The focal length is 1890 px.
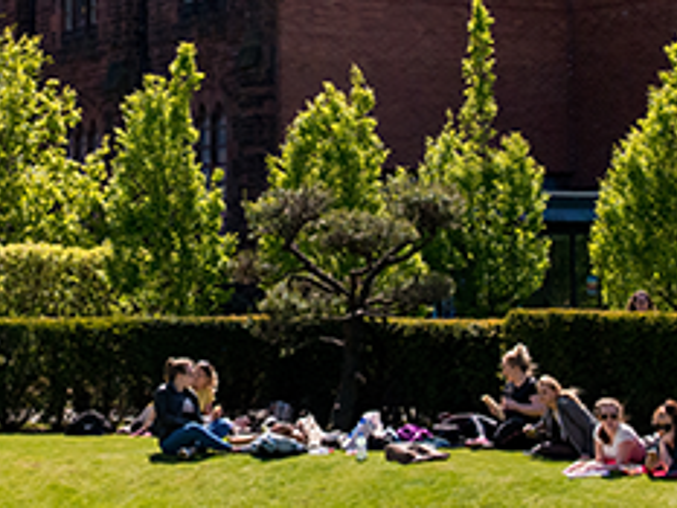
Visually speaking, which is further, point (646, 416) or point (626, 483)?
point (646, 416)

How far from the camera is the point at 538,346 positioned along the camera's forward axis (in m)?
17.2

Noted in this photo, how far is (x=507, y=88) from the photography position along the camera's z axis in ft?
137

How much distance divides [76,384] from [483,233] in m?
9.24

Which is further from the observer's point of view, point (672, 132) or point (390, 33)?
point (390, 33)

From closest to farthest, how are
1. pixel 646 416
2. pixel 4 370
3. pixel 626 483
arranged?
pixel 626 483
pixel 646 416
pixel 4 370

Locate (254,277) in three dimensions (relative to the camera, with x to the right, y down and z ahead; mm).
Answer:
(-855, 235, 19170)

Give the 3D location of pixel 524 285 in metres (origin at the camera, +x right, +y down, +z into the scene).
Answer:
(2.64, 0.46, 27.53)

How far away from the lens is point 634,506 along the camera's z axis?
11841 millimetres

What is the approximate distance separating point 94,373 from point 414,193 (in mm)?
3881

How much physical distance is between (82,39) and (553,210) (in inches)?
558

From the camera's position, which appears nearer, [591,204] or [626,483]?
[626,483]

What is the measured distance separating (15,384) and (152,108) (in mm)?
7646

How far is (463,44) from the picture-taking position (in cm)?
4115

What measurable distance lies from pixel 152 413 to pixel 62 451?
1174mm

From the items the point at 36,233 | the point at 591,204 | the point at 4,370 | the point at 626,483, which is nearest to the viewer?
the point at 626,483

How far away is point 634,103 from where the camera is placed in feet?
134

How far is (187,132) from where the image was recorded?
26656mm

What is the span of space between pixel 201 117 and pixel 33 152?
7.50 m

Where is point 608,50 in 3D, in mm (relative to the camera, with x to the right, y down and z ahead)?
(5753, -4365, 41465)

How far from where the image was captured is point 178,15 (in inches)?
1630

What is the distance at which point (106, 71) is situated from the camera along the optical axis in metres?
44.0

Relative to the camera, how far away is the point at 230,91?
39.4 m
